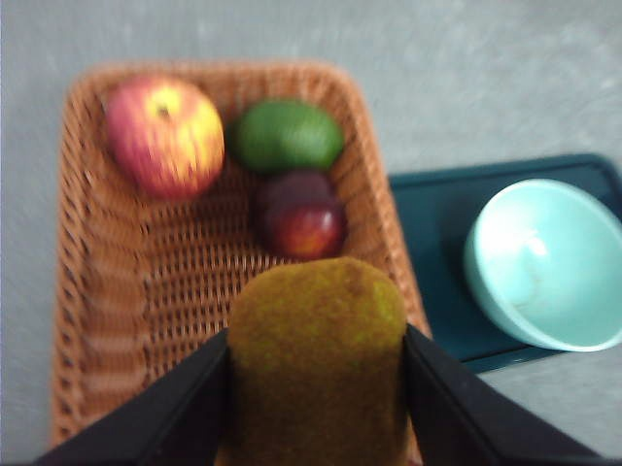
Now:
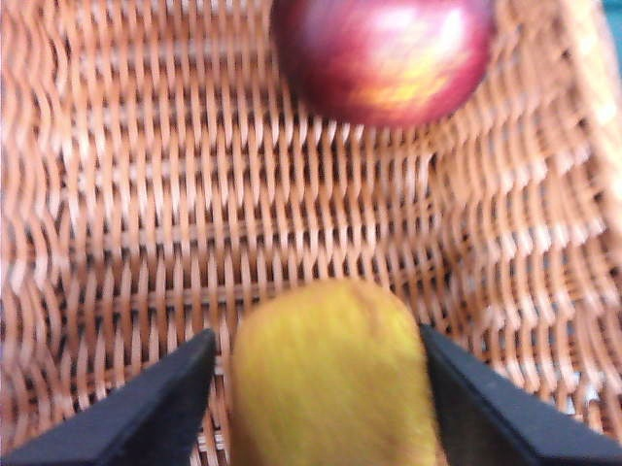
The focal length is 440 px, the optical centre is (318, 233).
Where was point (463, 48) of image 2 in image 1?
[332, 228]
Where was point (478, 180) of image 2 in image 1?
hidden
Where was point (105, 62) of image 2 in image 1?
[166, 233]
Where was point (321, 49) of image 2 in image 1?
[271, 231]
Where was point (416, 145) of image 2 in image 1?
hidden
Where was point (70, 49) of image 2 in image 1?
[148, 228]
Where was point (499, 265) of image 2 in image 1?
hidden
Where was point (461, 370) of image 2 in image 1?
on the gripper
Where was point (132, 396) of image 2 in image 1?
on the gripper
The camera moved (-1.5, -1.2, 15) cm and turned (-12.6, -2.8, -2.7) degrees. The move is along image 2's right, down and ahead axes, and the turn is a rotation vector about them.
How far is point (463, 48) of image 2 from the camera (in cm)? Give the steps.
Match in image 1: (332, 228)
Lens distortion: small
Corrected for the turn = (332, 228) rotated by (12.6, 2.8, 2.7) degrees = (357, 130)
Disparity in x = 357 - 463 = -106 px
Pixels from centre = 357 - 318 = 39 px
Depth = (focal length * move right - pixels from centre * move ahead) / disparity = (440 * (-1.5) - 39 * 15) / (-106) = (-660 - 585) / (-106) = -1245 / (-106) = 11.7 cm
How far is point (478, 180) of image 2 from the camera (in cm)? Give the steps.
Match in image 1: hidden, so can't triangulate
Depth by eye: about 14.9 cm
